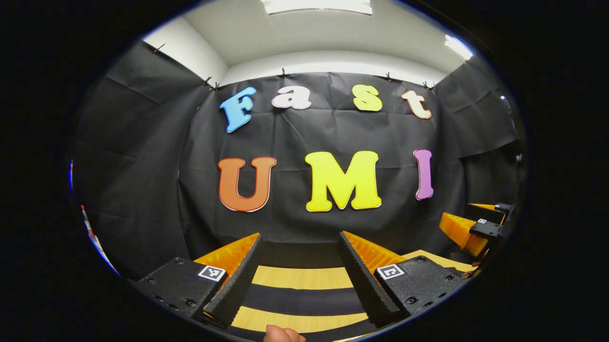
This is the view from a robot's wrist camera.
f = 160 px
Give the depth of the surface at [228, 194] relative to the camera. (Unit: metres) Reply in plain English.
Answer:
The distance from the camera to the surface at [228, 194] is 0.709m.
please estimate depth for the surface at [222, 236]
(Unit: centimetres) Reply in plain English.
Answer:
The distance between the lens and the surface at [222, 236] is 64.9cm.
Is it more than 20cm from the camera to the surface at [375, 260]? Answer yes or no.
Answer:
no
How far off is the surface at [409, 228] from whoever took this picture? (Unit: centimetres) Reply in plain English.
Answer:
The surface at [409, 228] is at a depth of 64.3cm.
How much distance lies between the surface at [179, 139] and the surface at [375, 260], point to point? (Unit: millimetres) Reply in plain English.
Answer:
The distance from the surface at [179, 139] to the surface at [375, 260] is 1061mm.
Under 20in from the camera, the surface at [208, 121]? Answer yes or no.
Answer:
no
